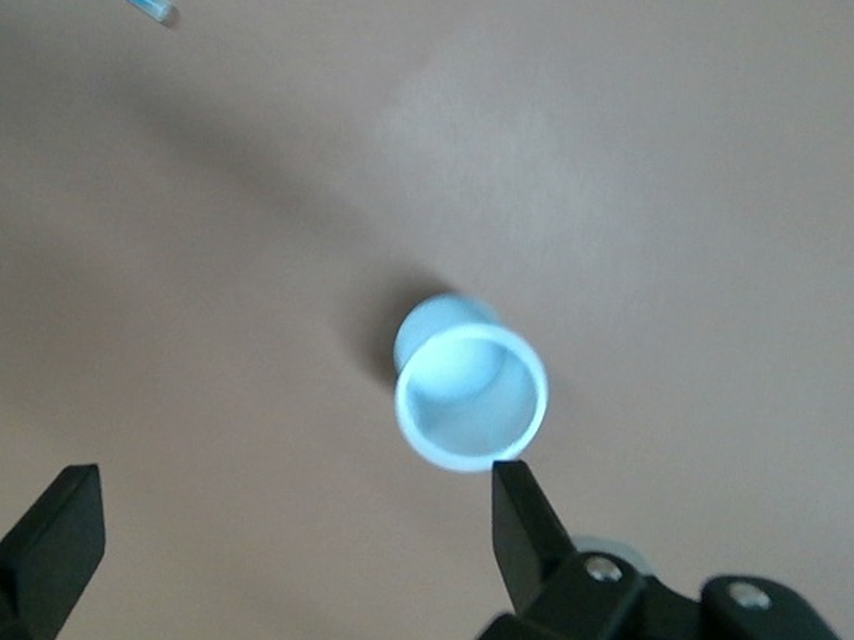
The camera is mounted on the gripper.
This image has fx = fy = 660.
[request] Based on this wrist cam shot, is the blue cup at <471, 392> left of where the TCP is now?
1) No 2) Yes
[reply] 1) No
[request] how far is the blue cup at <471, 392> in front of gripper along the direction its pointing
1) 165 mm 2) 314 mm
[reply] 2) 314 mm
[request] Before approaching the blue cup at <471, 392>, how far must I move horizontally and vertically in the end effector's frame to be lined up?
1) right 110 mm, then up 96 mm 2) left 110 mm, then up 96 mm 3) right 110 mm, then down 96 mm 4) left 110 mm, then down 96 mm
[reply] 3) right 110 mm, then down 96 mm
